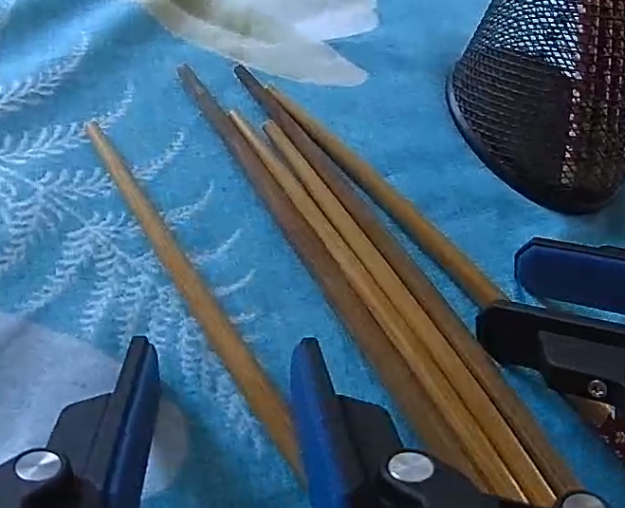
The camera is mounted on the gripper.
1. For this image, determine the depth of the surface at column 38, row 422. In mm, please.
112 mm
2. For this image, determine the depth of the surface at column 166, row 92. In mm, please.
172 mm
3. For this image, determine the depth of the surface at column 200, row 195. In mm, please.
155 mm
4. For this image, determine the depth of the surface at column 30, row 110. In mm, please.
151 mm
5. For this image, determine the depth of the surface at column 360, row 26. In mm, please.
219 mm
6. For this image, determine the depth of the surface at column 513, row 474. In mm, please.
133 mm
